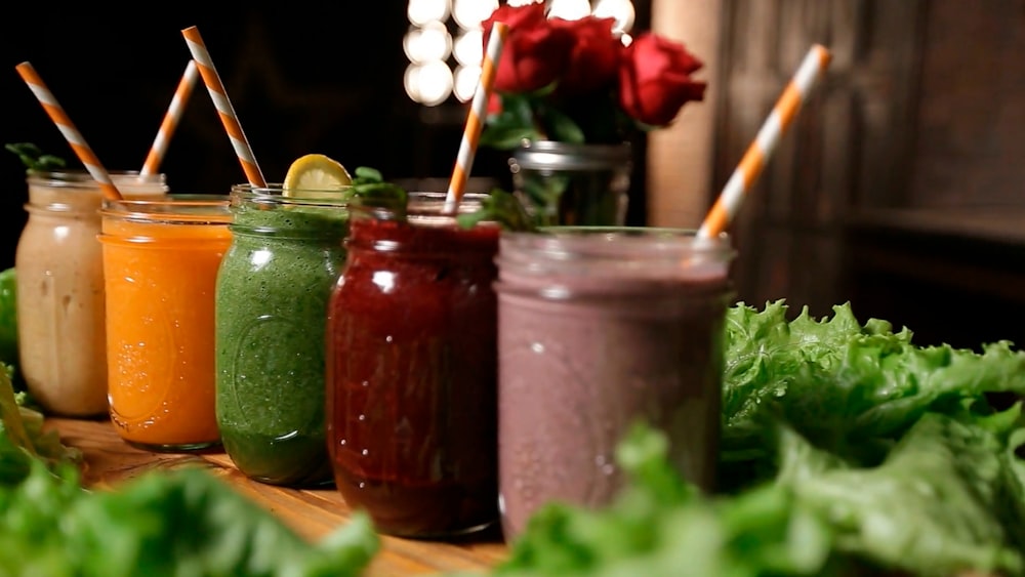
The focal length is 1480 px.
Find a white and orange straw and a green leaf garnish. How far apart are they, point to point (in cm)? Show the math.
White and orange straw: pixel (477, 116), depth ≈ 59.9 cm
Green leaf garnish: pixel (499, 212), depth ≈ 54.5 cm
Difference in the image plane ≈ 4.3 cm
Depth difference = 59.9 - 54.5 = 5.4 cm
Total distance = sqrt(difference in the image plane^2 + depth difference^2) = sqrt(4.3^2 + 5.4^2) = 6.9 cm
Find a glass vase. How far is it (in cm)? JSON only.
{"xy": [573, 182], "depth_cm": 92.8}
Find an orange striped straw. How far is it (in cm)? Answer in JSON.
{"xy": [766, 142], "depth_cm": 53.4}
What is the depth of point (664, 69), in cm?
88.6
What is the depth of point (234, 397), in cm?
63.6
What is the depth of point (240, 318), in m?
0.632
